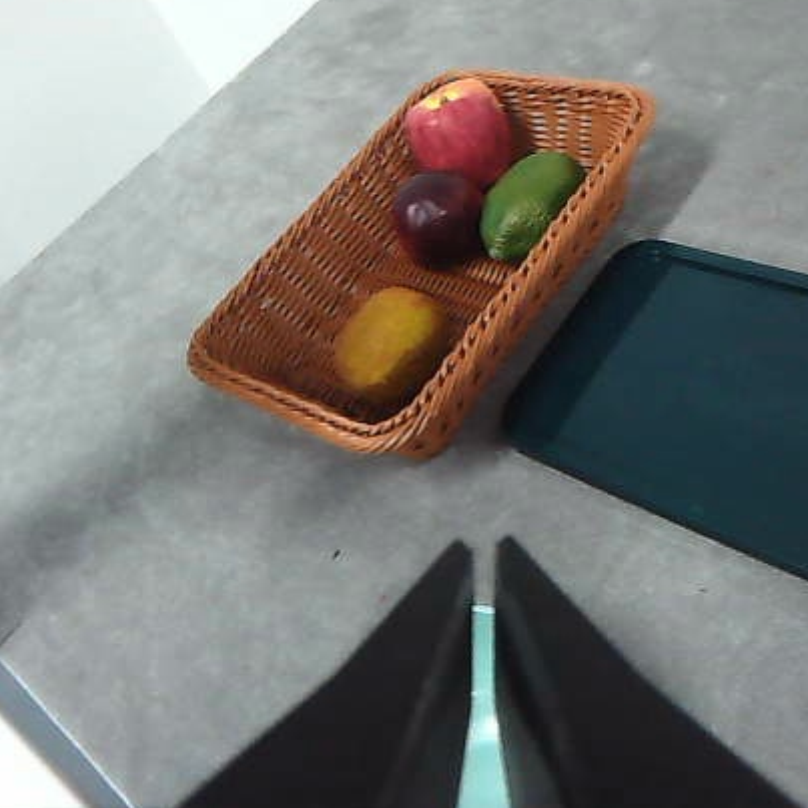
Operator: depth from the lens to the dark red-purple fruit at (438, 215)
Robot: About 55 cm
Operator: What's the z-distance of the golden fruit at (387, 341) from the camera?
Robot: About 50 cm
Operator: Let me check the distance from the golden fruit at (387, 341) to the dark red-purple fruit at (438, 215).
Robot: About 9 cm
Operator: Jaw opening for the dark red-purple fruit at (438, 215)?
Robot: About 5 cm
